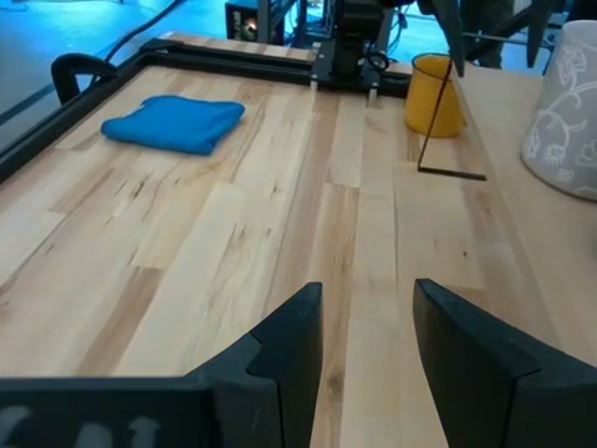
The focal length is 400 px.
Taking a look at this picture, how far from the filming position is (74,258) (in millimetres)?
399

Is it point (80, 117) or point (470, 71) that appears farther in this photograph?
point (80, 117)

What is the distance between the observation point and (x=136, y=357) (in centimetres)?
32.4

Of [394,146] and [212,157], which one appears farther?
[394,146]

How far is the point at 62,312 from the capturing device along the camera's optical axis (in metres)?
0.352

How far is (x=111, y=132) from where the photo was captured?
553 mm

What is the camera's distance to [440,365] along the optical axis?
0.084 m

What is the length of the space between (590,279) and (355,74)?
1.961ft

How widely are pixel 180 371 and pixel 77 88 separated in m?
0.559

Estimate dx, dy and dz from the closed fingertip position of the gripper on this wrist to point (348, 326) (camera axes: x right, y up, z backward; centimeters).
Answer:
(2.7, -7.1, -24.8)

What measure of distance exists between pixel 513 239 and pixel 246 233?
273 mm

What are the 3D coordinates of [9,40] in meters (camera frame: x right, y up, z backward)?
(-2.022, 1.288, -2.984)

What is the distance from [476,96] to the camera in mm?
389

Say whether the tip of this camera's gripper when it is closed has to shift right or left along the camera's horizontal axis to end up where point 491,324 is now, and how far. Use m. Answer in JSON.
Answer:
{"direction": "right", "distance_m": 0.018}

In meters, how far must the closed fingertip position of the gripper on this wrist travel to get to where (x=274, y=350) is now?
0.047

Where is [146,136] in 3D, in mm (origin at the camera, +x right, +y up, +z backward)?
(-199, 115, -547)

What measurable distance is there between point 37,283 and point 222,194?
0.658 feet

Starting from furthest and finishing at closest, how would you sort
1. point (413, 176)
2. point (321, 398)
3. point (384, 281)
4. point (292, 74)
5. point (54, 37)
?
point (54, 37) → point (292, 74) → point (413, 176) → point (384, 281) → point (321, 398)

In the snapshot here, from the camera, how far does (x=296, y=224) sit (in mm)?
453

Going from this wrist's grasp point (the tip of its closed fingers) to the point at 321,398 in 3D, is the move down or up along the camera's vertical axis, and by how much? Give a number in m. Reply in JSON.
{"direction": "down", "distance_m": 0.113}

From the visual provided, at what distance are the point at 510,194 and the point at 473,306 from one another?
21.6cm

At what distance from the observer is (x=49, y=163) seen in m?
0.512

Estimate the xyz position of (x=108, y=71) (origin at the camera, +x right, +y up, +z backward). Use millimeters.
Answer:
(-299, 241, -661)

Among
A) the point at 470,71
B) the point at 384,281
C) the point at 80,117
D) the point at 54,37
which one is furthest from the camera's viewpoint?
the point at 54,37

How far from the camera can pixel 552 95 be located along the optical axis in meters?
0.262

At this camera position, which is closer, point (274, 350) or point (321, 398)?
point (274, 350)

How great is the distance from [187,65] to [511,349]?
794mm
